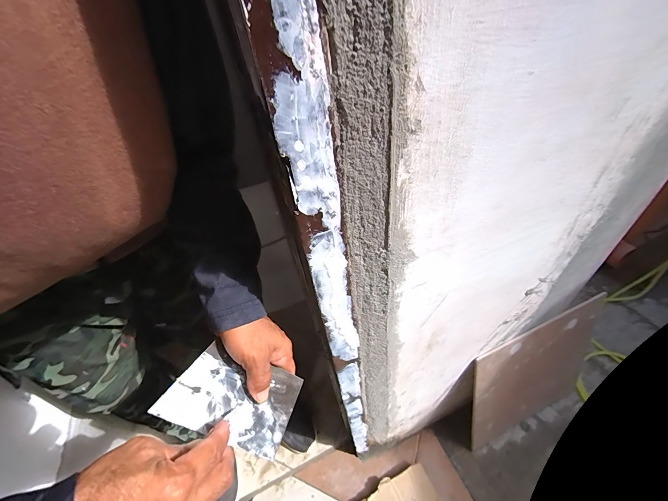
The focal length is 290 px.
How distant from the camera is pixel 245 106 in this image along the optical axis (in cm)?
26.3

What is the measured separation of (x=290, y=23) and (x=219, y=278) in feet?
0.799

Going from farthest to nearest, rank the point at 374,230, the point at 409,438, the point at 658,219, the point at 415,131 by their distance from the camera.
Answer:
the point at 658,219
the point at 409,438
the point at 374,230
the point at 415,131

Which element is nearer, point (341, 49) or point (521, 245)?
point (341, 49)

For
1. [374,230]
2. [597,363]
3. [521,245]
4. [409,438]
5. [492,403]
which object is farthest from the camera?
[597,363]

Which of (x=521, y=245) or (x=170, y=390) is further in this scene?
(x=521, y=245)

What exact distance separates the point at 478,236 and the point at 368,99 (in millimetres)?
228

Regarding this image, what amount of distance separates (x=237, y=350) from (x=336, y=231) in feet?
0.545

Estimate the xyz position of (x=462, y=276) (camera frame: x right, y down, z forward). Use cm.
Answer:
(16.9, 3.4, 38.2)

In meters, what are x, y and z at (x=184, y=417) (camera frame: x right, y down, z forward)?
(-0.160, 0.178, 0.312)

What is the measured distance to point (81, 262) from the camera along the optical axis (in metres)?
0.264

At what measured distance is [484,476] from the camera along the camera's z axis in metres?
0.835

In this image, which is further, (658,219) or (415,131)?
(658,219)

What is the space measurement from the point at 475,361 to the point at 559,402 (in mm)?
582

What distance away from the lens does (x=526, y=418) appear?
35.98 inches

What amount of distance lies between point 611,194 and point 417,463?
2.733 ft

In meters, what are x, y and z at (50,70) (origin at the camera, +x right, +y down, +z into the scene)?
(-0.155, -0.098, 0.159)

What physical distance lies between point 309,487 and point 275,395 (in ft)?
2.369

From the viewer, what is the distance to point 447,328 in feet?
1.548

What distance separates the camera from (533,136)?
0.268 m

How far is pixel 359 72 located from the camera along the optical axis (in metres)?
0.170

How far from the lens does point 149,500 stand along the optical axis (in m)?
0.204

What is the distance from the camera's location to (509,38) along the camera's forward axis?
0.634 feet
